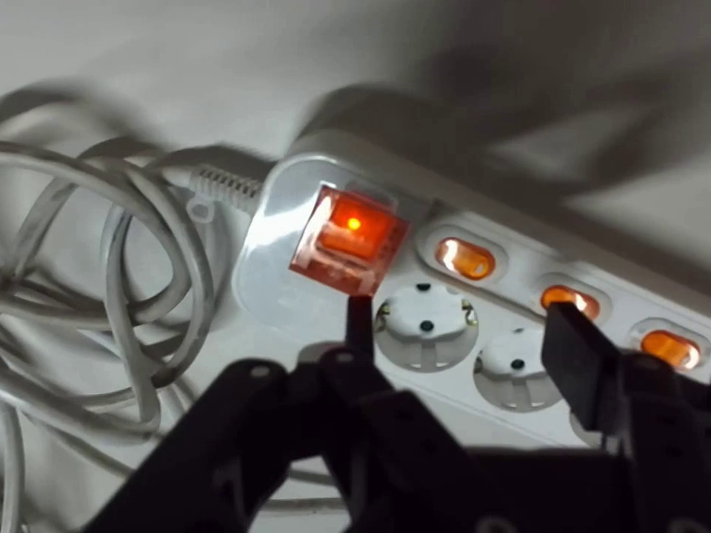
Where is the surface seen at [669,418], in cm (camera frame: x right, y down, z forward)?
(5.6, 2.7, 9.5)

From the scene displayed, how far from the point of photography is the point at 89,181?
0.674 ft

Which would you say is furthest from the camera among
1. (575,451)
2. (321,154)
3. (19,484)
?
(19,484)

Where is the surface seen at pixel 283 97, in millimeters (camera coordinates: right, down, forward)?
(-28, -67, 215)

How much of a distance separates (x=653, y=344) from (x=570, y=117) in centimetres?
9.1

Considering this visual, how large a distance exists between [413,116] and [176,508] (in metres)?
0.170

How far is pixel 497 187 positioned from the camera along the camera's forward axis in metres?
0.222

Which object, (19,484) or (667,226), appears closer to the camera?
(667,226)

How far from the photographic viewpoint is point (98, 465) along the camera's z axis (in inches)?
10.89

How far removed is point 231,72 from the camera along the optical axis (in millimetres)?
213

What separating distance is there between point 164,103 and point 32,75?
0.054 metres

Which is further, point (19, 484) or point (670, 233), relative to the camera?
point (19, 484)

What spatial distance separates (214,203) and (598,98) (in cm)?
15.5

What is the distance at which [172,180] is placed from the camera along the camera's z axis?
0.718ft

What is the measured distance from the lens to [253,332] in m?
0.262

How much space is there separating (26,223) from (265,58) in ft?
0.427

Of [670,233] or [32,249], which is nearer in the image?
[670,233]

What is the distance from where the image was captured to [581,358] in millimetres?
140

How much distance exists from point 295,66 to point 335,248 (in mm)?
73

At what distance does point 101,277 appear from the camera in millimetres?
251

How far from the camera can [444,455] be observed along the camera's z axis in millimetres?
85

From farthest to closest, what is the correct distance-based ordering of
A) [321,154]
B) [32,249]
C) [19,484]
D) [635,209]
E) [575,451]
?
[19,484], [32,249], [635,209], [321,154], [575,451]

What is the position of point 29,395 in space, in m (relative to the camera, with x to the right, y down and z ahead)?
(-0.134, 0.053, 0.226)
